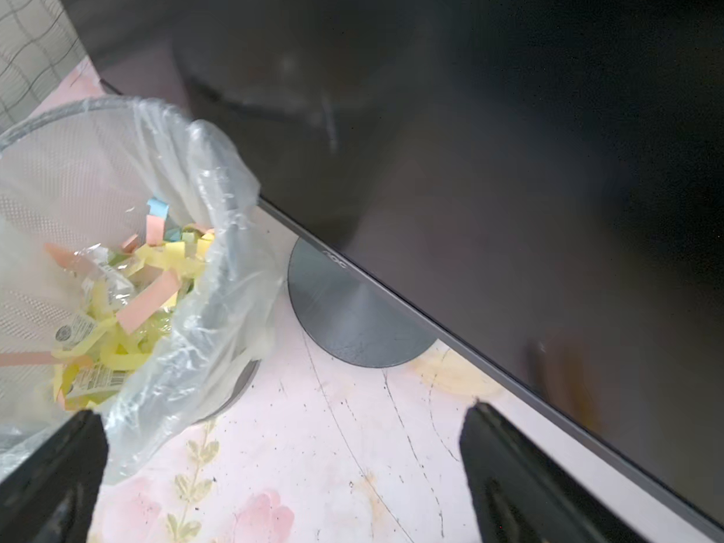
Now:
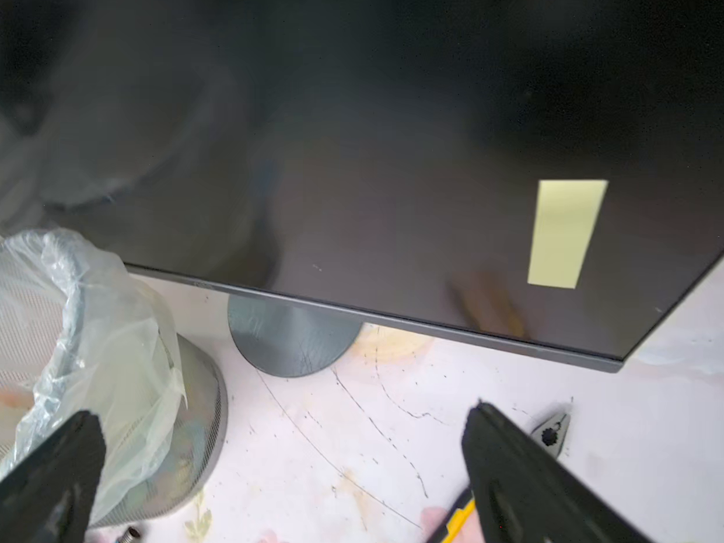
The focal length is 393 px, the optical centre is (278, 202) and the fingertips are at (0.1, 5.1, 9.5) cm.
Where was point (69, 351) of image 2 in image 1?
[221, 298]
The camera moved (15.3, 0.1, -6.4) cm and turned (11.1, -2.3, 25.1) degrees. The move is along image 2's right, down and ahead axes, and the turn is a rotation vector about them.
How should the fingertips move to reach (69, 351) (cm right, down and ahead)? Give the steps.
Same point in image 1: (221, 298)
Lens distortion: small
Without the rotation = (221, 298) rotated by (-11.1, 2.3, -25.1) degrees = (299, 394)
Disparity in x = 299 - 69 = 230 px
Pixels from centre = 299 - 278 = 21 px
Depth = (focal length * move right - pixels from centre * move ahead) / disparity = (393 * 15.3 - 21 * (-6.4)) / 230 = (6012.9 - (-134.4)) / 230 = 6147.3 / 230 = 26.7 cm
Right of the camera ≈ -14.3 cm
Down from the camera ≈ 9.5 cm
Offset = (right, down, depth) - fingertips = (-14.3, 9.5, 26.7) - (0.1, 5.1, 9.5) = (-14.4, 4.4, 17.2) cm
Would the fingertips close on that exact spot? no
